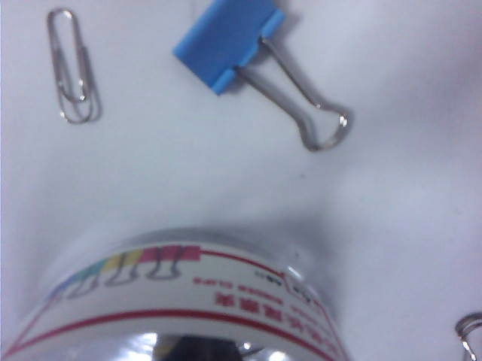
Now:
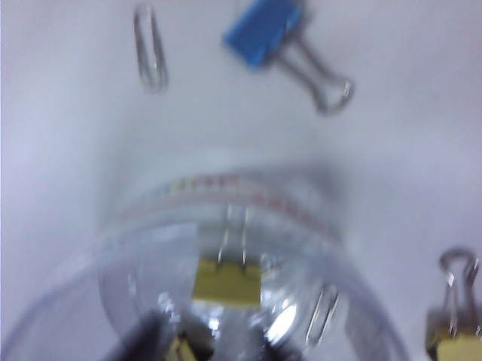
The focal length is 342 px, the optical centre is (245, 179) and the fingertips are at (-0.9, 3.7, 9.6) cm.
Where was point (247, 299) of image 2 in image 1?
out of view
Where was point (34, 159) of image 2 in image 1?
out of view
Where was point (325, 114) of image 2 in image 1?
[314, 153]
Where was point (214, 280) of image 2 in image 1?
out of view
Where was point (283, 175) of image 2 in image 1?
[262, 231]
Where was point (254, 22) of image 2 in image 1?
[217, 31]
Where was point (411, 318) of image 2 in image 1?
out of view
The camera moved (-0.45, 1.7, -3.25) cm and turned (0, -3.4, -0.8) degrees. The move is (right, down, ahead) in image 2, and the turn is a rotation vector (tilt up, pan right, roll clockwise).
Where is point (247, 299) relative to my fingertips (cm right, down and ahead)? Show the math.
Match in image 1: out of view, so can't triangulate
Depth ~ 12.6 cm
Right of the camera = (x - centre x) * depth / focal length = (247 - 245) * 12.6 / 342 = 0.1 cm
Down from the camera = (y - centre y) * depth / focal length = (299 - 179) * 12.6 / 342 = 4.4 cm
Offset = (right, down, depth) - fingertips = (0.1, 4.4, 12.6) - (-0.9, 3.7, 9.6) = (1.0, 0.7, 3.0) cm
Between the fingers? no
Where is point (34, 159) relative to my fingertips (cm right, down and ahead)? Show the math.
Match in image 1: out of view, so can't triangulate
Depth ~ 13.0 cm
Right of the camera = (x - centre x) * depth / focal length = (34 - 245) * 13.0 / 342 = -8.0 cm
Down from the camera = (y - centre y) * depth / focal length = (159 - 179) * 13.0 / 342 = -0.8 cm
Offset = (right, down, depth) - fingertips = (-8.0, -0.8, 13.0) - (-0.9, 3.7, 9.6) = (-7.1, -4.5, 3.4) cm
Between the fingers? no
